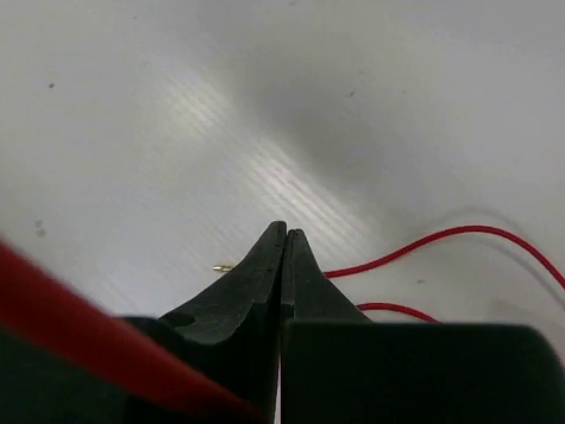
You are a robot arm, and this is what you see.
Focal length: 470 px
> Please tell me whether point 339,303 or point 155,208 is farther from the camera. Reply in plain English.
Looks like point 155,208.
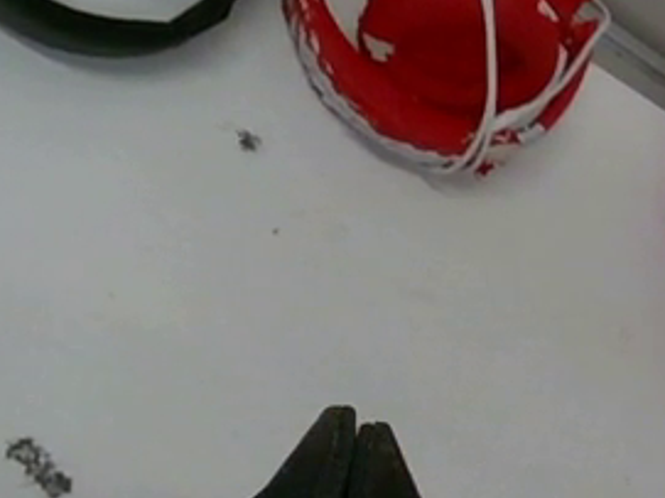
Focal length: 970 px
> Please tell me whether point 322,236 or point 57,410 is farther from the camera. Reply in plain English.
Looks like point 322,236.
